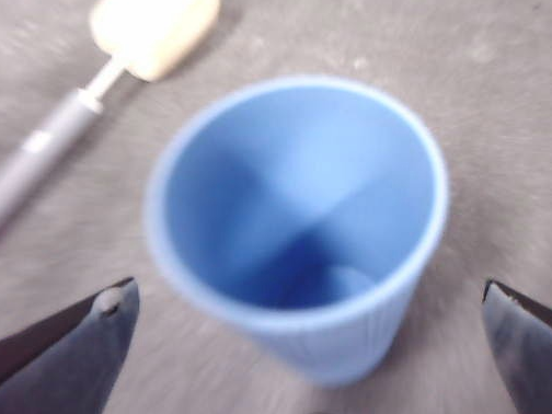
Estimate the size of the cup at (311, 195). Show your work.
Actual span ≈ 7.9 cm
Opposite edges: (228, 322), (379, 92)
Span in the image = √((379 − 228)² + (322 − 92)²) = 275 px
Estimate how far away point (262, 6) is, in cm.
36.6
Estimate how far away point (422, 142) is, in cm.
13.9
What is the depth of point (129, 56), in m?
0.30
